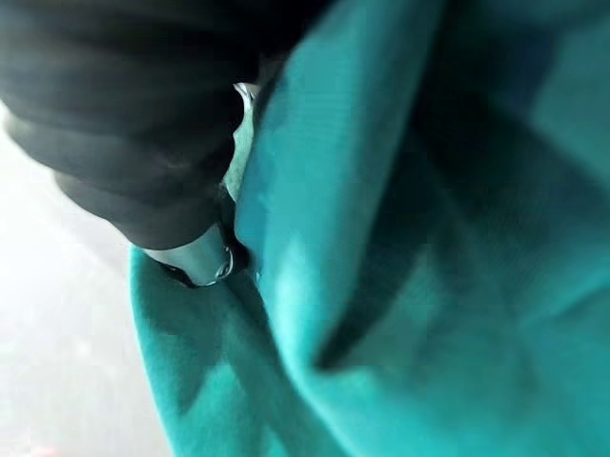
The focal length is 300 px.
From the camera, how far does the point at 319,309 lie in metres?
0.064

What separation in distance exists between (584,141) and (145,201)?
9.6 centimetres

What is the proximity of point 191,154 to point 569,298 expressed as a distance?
9.5cm

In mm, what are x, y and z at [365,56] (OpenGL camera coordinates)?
(11, 27, -44)

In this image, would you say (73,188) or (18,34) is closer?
(18,34)

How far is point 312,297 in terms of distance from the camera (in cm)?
6.3

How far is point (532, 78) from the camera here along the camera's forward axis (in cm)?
6.7

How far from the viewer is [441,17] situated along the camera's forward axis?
60 millimetres

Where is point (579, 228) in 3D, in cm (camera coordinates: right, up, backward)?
(6.7, 0.3, -6.9)

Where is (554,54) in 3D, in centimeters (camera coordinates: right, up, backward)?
(5.3, 3.8, -6.0)

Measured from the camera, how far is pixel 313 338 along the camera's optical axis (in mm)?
67

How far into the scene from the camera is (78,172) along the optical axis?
63mm

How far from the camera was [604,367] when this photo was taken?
7.0 centimetres

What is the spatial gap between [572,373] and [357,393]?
2.15 inches

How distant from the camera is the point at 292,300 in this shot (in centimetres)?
6.6

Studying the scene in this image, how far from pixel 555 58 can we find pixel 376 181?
46 mm

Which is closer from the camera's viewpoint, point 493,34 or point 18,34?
point 18,34

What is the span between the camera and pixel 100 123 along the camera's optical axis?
52mm

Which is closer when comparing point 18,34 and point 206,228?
point 18,34

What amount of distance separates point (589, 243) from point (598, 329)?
0.020m

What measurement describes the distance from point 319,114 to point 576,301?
78 millimetres
